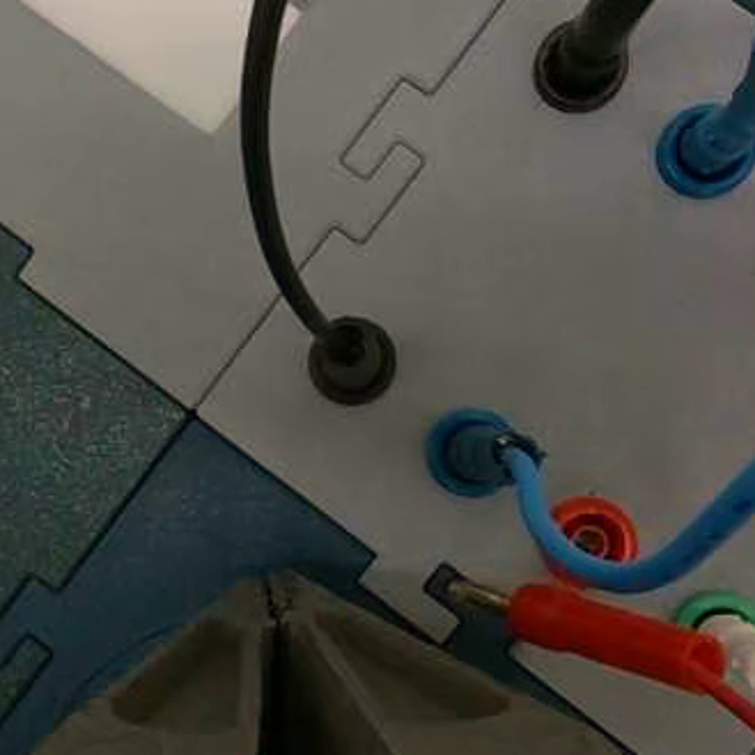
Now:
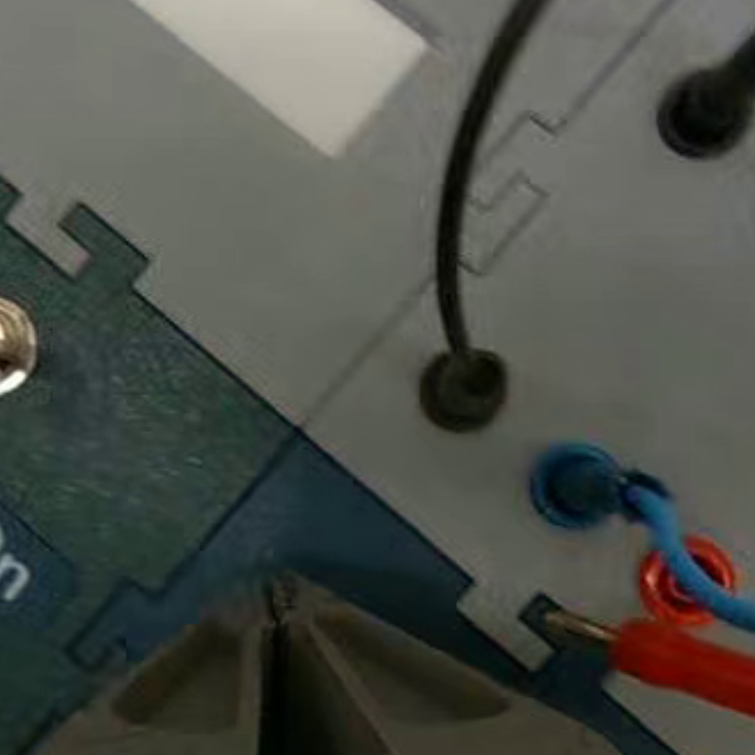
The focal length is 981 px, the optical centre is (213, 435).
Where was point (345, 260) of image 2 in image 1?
[228, 237]
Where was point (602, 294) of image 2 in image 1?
[487, 257]
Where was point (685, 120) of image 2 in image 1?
[558, 74]
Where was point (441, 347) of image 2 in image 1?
[329, 320]
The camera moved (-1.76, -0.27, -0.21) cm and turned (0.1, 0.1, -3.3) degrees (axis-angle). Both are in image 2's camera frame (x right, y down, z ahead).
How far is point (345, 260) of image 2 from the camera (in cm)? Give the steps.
Same point in image 1: (228, 237)
Lens distortion: small
Corrected for the turn = (228, 237) rotated by (-0.1, -0.1, 3.3) degrees = (238, 240)
Parallax in x = 238 - 345 = -107 px
Pixels from centre = 238 - 213 = 25 px
Depth = (focal length * move right - pixels from centre * move ahead) / parallax = (981 * (-1.76) - 25 * (-0.21)) / (-107) = (-1726.56 - (-5.25)) / (-107) = -1721.31 / (-107) = 16.1 cm
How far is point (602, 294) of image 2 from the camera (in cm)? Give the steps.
Same point in image 1: (487, 257)
Lens distortion: small
Corrected for the turn = (487, 257) rotated by (-0.1, -0.1, 3.3) degrees = (495, 275)
Parallax in x = 495 - 602 = -107 px
Pixels from centre = 495 - 213 = 282 px
Depth = (focal length * move right - pixels from centre * move ahead) / parallax = (981 * (-1.76) - 282 * (-0.21)) / (-107) = (-1726.56 - (-59.22)) / (-107) = -1667.34 / (-107) = 15.6 cm
